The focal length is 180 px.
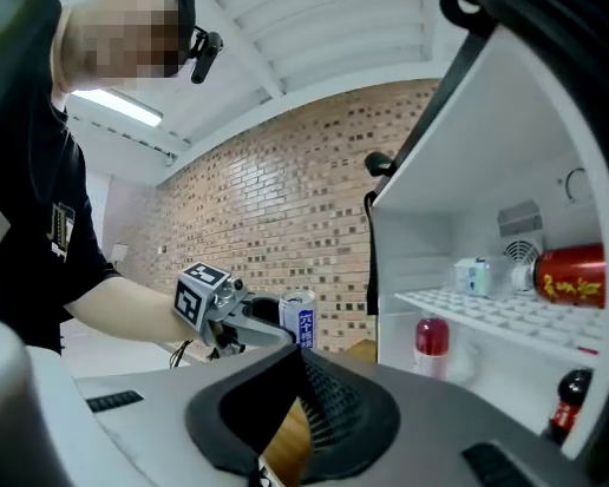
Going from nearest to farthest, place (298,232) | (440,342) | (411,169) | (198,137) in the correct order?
(411,169), (440,342), (298,232), (198,137)

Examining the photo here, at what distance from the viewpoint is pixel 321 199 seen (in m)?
1.23

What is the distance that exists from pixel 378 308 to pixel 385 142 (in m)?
1.17

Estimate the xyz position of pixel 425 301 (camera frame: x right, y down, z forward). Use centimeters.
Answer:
(21.5, 9.9, 26.8)

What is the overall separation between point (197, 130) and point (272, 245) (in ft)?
6.54

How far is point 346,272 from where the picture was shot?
111.6cm

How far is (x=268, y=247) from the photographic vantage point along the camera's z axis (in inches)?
54.40

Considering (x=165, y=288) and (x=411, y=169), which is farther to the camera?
(x=165, y=288)

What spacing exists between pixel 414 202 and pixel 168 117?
2.81 metres

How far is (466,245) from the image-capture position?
31.6 centimetres

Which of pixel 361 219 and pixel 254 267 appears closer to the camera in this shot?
pixel 361 219

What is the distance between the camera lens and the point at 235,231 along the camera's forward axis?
154.4cm

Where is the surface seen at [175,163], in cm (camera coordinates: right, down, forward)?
(-188.8, -121.6, 219.1)

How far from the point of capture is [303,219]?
1.27m

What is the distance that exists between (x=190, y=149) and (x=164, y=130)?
500mm

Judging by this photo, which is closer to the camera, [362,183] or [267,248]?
[362,183]

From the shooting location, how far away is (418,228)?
0.37 m

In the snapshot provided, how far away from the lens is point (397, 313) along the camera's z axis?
34.9cm

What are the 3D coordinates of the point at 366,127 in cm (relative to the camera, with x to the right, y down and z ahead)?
(44.2, -84.0, 113.9)

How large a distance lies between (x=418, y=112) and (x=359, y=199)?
0.81 m

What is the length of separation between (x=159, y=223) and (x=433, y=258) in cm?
311.9

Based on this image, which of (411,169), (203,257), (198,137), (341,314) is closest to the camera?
(411,169)

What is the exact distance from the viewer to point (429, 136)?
5.86 inches
